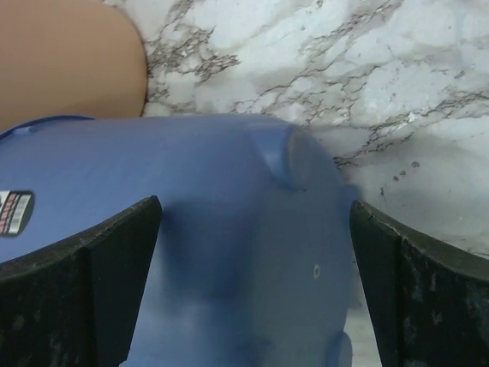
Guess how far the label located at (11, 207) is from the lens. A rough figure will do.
193 mm.

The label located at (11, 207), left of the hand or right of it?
Hmm, left.

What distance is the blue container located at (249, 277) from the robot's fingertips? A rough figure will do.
29 mm away.

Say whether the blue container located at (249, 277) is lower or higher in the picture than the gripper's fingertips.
In the picture, the blue container located at (249, 277) appears lower than the gripper's fingertips.

